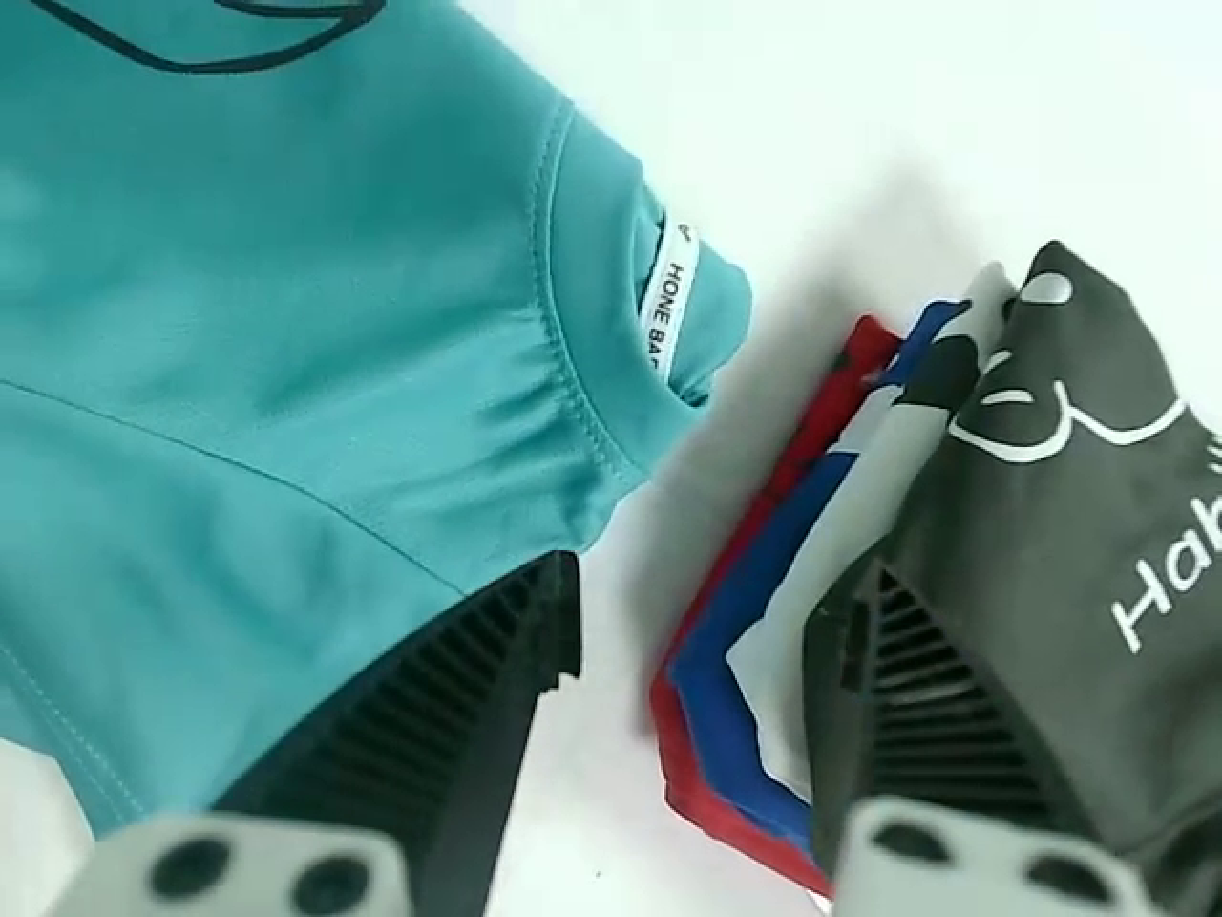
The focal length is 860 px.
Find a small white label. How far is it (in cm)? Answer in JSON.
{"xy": [663, 306], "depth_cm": 20.9}
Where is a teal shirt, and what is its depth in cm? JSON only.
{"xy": [329, 373], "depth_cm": 20.2}
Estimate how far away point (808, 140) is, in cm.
23.5
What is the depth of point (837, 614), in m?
0.181
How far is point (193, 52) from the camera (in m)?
0.190
